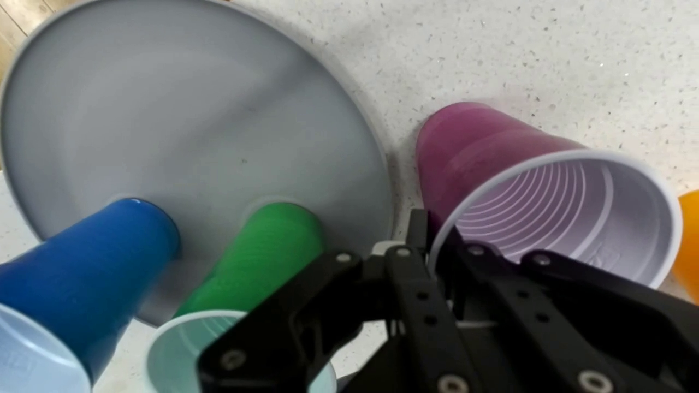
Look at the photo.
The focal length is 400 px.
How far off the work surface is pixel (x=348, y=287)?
15.1 centimetres
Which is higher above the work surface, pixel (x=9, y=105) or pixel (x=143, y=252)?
pixel (x=143, y=252)
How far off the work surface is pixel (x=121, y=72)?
0.0 centimetres
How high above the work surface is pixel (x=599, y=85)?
0.0 centimetres
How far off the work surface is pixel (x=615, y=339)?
16.0 centimetres
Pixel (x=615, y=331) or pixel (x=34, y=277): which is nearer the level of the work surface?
pixel (x=34, y=277)
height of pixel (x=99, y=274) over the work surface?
8.1 centimetres
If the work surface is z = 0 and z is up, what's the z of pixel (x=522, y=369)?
18.3 centimetres
